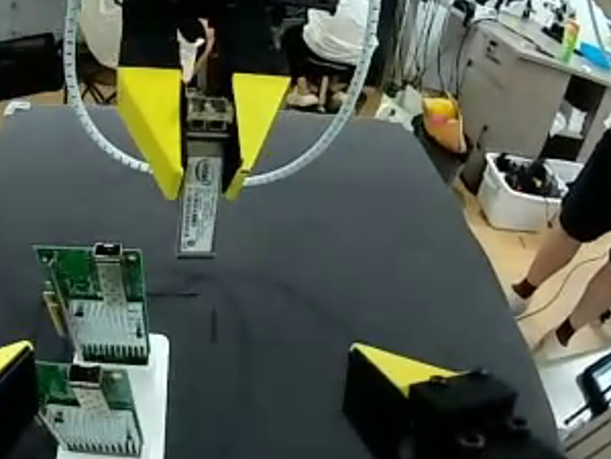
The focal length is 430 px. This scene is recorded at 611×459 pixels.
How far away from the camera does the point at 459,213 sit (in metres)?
0.577

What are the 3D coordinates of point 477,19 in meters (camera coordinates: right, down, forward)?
(0.925, -0.987, 1.846)

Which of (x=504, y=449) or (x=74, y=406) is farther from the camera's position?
(x=74, y=406)

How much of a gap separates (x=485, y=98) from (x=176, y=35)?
203.0cm

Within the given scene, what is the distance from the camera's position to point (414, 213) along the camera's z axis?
0.555m

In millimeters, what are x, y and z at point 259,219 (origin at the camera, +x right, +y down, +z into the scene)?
(-53, -12, 491)

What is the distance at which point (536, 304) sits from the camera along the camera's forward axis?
1.528 metres

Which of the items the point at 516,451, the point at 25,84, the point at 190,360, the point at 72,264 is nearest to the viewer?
the point at 516,451

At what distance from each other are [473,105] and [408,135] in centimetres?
148.6

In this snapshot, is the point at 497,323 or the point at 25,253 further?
the point at 497,323

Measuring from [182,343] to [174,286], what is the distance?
0.065 metres

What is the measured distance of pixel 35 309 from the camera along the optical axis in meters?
0.335

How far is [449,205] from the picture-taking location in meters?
0.586

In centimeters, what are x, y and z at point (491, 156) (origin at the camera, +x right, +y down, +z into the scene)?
(89.8, -31.5, 187.6)

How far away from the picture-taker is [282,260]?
0.452 m

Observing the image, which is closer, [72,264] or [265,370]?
[72,264]

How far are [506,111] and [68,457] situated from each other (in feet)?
6.620

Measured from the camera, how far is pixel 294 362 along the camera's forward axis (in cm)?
36.7

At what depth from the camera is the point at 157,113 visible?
12.5cm

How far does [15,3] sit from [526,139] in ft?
10.848

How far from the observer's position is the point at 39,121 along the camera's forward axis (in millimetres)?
555

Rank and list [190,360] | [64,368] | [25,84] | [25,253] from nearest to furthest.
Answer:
[64,368], [190,360], [25,253], [25,84]

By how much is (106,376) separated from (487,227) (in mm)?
1949
